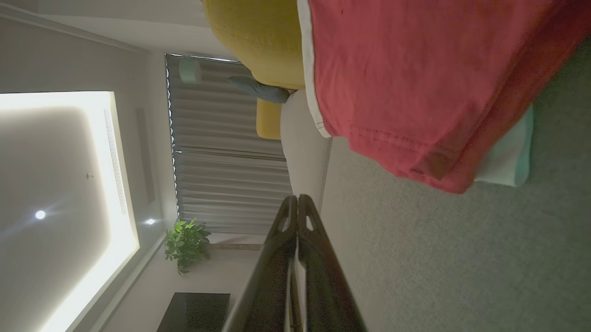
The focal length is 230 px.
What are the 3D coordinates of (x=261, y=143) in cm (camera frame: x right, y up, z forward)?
(-59.6, 70.7, 389.5)

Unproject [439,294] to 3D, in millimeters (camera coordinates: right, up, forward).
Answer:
(98, -76, 153)

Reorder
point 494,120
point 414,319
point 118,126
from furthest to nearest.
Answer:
point 118,126 > point 414,319 > point 494,120

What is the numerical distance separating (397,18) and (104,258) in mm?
3710

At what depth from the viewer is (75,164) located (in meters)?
2.211

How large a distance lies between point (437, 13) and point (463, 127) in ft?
0.176

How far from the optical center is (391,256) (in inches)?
7.99

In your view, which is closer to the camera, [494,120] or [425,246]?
[494,120]

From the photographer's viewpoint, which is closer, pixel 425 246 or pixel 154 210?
pixel 425 246

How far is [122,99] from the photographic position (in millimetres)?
2886

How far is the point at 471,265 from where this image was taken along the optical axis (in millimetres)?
132

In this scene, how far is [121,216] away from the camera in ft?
9.820

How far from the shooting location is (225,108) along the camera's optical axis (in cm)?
365.8

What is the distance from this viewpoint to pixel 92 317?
8.227ft

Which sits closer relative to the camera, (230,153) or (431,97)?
(431,97)

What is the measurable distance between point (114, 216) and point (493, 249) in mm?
3699

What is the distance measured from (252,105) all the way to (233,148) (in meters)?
0.795

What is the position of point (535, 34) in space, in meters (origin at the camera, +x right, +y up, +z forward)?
(0.088, 0.055, 0.078)

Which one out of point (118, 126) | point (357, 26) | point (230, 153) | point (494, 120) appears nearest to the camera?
point (494, 120)

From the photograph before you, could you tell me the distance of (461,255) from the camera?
0.139 metres

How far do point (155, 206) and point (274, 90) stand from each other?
3.384 m

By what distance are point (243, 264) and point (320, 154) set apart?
132.42 inches

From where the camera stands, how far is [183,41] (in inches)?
88.05
